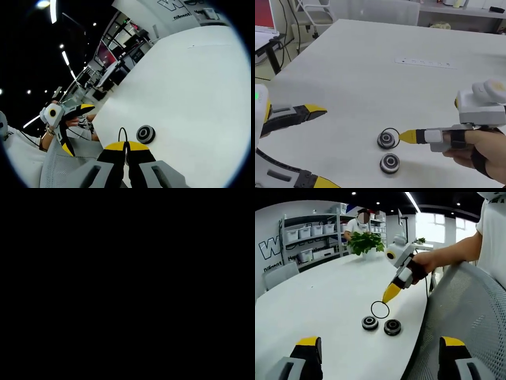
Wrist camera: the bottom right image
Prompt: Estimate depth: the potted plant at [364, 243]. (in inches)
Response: 35.8 in

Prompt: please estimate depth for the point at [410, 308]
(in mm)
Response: 323 mm

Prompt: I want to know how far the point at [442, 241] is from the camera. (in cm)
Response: 440.3 cm

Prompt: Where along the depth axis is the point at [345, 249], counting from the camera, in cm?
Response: 278.7 cm

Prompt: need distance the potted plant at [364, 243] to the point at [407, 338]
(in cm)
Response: 89.1 cm

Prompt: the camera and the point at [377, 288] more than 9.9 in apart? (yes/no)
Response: yes

